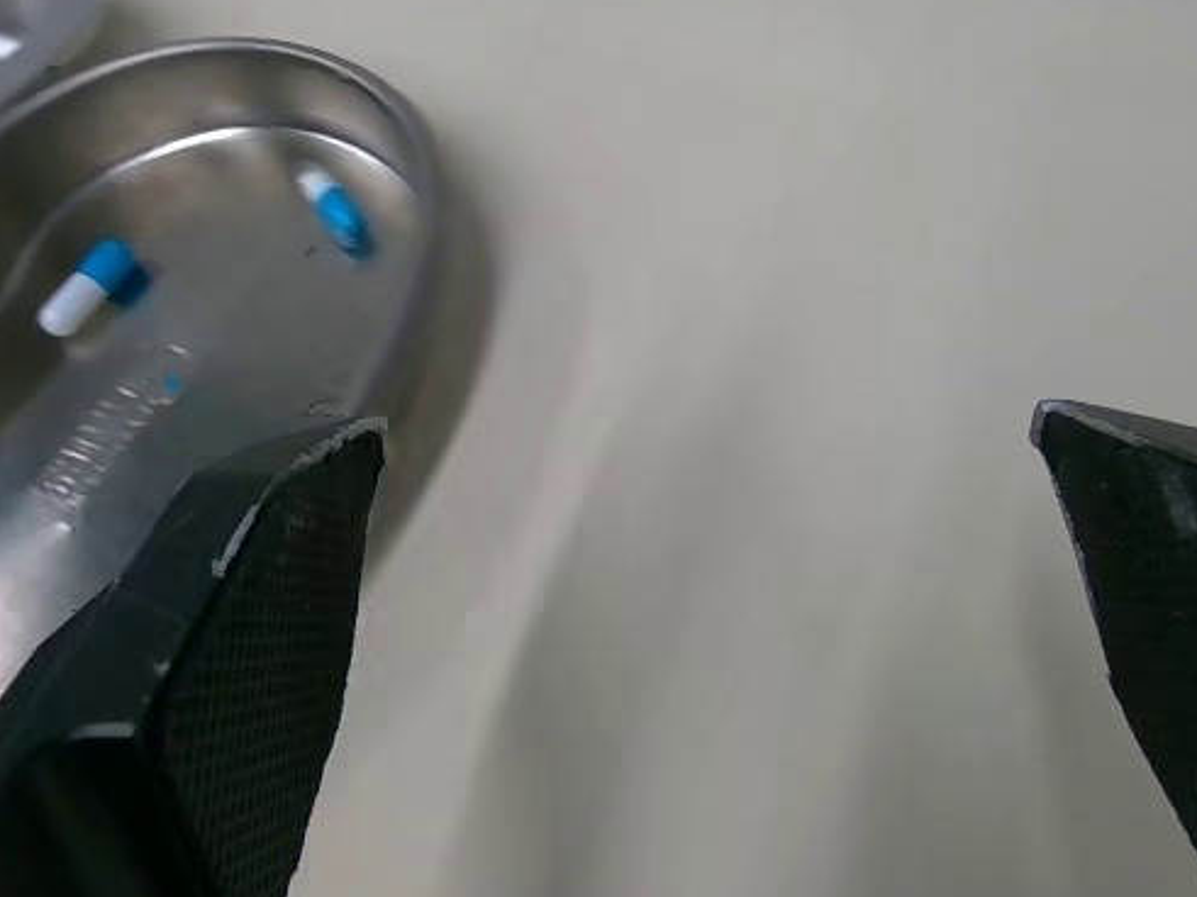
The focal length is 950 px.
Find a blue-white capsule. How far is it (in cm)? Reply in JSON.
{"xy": [110, 266], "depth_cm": 19.4}
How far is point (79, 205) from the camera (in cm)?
20.4
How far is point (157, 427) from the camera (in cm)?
17.4
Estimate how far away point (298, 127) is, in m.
0.207
